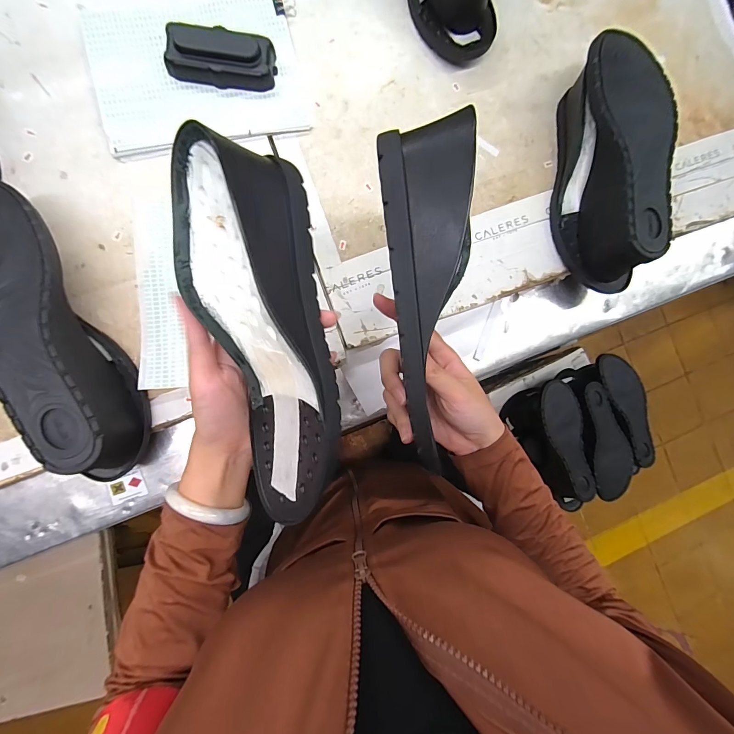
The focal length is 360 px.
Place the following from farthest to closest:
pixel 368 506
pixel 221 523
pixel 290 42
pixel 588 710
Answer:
1. pixel 290 42
2. pixel 368 506
3. pixel 221 523
4. pixel 588 710

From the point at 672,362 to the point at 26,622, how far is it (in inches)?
76.45

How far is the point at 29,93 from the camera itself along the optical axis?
36.5 cm

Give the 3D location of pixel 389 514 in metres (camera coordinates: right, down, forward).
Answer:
(0.023, 0.146, 0.354)

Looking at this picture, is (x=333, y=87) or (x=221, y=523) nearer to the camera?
(x=221, y=523)

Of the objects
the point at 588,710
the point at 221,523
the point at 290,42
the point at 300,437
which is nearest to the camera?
the point at 588,710

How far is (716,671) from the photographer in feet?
3.955

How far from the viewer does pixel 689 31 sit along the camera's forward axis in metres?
0.484

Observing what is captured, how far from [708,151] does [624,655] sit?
0.603 meters

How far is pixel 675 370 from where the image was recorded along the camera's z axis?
53.96 inches

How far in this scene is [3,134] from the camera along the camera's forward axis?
35.8cm

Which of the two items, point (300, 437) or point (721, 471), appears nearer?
point (300, 437)

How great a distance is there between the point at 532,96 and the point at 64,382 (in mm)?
591

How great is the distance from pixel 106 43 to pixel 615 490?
3.431 feet

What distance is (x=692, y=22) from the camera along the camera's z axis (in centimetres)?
48.5

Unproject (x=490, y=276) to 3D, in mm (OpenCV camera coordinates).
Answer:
(145, -107, 419)

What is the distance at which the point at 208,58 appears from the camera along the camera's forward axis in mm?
365

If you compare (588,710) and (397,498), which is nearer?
(588,710)

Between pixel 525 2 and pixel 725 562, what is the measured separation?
72.71 inches

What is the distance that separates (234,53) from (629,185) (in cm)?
43.2

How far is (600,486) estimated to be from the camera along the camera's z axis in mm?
727

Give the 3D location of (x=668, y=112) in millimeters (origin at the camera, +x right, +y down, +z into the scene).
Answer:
(320, -270, 378)

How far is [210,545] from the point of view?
300mm
